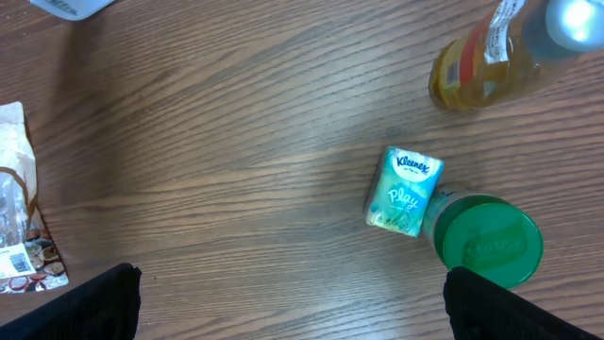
* **the green packet distance along gripper axis:** 17 centimetres
* **fingertip distance (the yellow bottle):** 15 centimetres
* **approach-axis distance from the jaw tips to the green-lidded jar:** 10 centimetres
